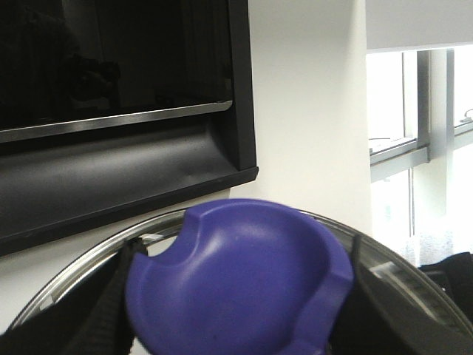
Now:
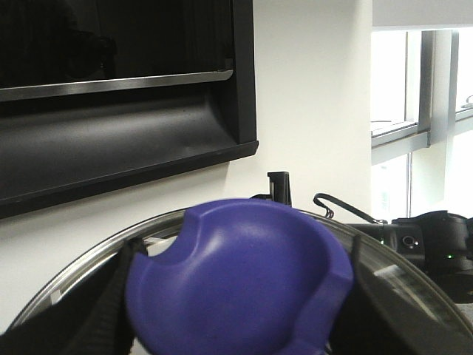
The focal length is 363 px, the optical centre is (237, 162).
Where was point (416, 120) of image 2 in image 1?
[415, 136]
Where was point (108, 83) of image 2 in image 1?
[113, 119]
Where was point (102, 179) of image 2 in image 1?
[108, 211]
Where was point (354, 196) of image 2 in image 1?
[355, 216]
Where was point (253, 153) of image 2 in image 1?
[254, 179]
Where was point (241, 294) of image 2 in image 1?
moved
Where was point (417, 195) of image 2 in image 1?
[419, 210]
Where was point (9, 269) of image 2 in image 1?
[18, 301]
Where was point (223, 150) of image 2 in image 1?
[224, 177]
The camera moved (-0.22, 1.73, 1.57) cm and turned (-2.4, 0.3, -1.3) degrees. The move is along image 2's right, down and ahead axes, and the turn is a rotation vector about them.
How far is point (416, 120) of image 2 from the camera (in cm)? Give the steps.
Match in image 1: (415, 136)
Lens distortion: small
Corrected for the turn = (415, 136) rotated by (2.4, -0.3, 1.3) degrees = (414, 125)
Parallax in y = 125 - 120 = 5 px, too small to triangulate
Depth ≈ 159.2 cm
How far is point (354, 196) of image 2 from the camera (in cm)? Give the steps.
Match in image 1: (355, 216)
Lens distortion: small
Corrected for the turn = (355, 216) rotated by (2.4, -0.3, 1.3) degrees = (351, 203)
Parallax in y = 203 - 196 = 7 px, too small to triangulate
Depth ≈ 83.5 cm
